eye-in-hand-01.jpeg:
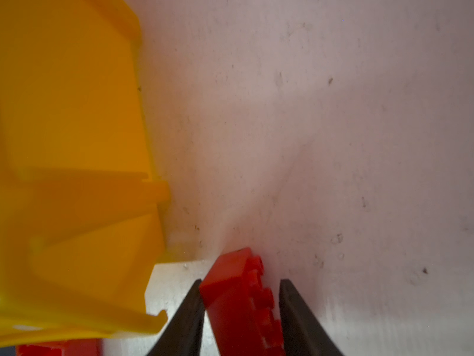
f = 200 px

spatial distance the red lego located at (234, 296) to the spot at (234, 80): 9.7 cm
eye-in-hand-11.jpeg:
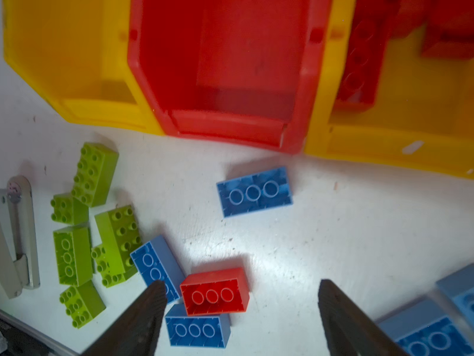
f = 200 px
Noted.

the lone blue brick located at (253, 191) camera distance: 17.8 cm
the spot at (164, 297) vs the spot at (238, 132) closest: The spot at (164, 297)
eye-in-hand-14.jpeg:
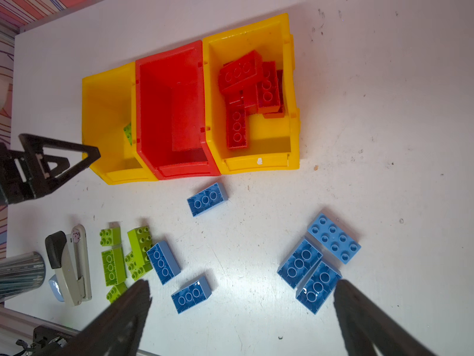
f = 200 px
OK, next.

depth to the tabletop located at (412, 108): 26.4 cm
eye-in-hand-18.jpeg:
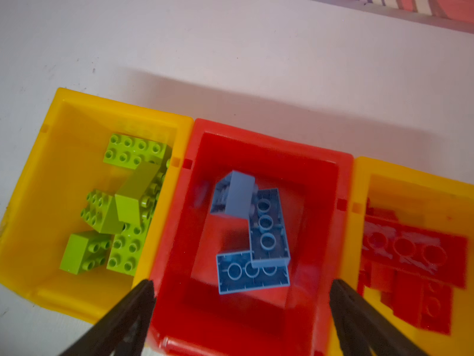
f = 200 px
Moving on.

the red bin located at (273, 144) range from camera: 14.5 cm
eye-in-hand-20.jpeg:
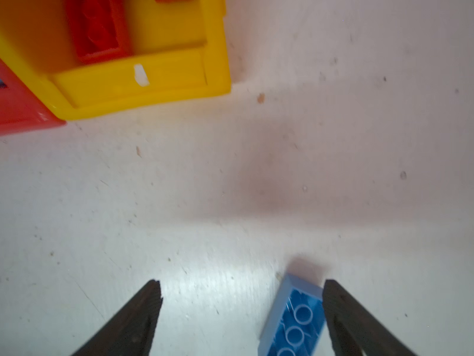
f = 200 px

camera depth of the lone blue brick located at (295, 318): 14.0 cm
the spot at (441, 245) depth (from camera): 15.6 cm
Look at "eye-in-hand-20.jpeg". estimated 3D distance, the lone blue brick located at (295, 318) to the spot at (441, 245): 12.9 cm
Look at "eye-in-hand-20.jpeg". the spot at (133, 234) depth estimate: 17.1 cm
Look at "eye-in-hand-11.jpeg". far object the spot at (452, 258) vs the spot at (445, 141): The spot at (452, 258)
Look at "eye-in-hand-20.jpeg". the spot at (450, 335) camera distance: 15.7 cm
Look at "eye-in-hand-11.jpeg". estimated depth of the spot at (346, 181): 17.5 cm
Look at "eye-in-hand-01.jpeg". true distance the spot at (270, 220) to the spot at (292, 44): 8.6 cm
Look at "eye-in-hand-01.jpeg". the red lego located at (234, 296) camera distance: 8.0 cm
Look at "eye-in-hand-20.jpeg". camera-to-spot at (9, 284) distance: 17.9 cm
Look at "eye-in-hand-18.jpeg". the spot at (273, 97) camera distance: 23.8 cm
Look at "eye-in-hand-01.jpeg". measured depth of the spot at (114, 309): 6.6 cm
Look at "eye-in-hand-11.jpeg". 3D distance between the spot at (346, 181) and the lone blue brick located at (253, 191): 8.2 cm
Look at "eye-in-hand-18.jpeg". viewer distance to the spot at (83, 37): 27.5 cm
